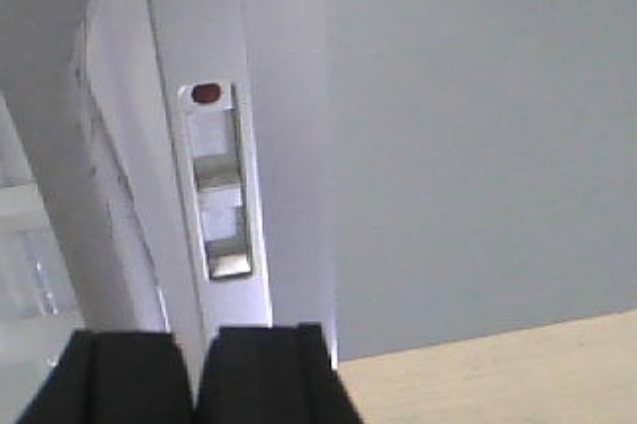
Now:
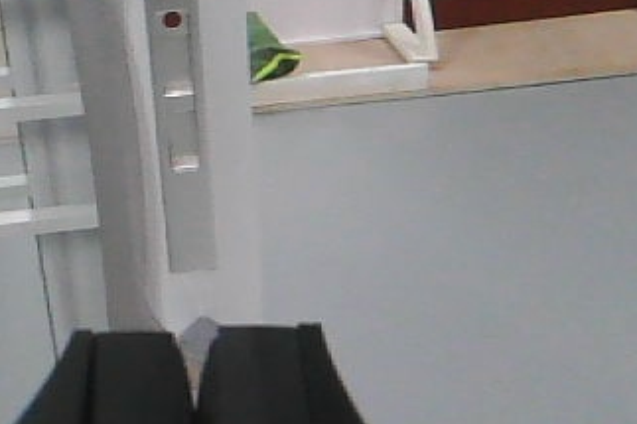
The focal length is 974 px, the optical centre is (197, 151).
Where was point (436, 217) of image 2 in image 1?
[463, 3]
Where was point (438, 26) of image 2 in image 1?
out of view
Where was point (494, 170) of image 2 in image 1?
out of view
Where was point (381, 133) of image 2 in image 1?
out of view
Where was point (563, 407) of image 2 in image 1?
[602, 224]
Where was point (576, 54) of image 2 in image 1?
out of view
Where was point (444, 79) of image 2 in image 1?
out of view
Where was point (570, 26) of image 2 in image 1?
out of view
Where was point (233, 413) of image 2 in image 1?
on the gripper
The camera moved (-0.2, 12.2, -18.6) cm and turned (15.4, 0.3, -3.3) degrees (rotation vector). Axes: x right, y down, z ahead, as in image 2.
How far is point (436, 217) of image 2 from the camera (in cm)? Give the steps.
In image 1: (463, 3)
Lens distortion: small
Corrected for the turn = (463, 3) rotated by (-15.4, -0.3, 3.3) degrees = (457, 282)
Shift in y = 282 - 217 = 65 px
Pixels from centre = 282 - 151 = 131 px
Depth = (focal length * move down - pixels from centre * move ahead) / shift = (974 * 12.2 - 131 * (-18.6)) / 65 = (11882.8 - (-2436.6)) / 65 = 14319.4 / 65 = 220.3 cm
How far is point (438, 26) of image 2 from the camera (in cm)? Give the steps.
In image 1: out of view, so can't triangulate
Estimated depth ≈ 336.3 cm
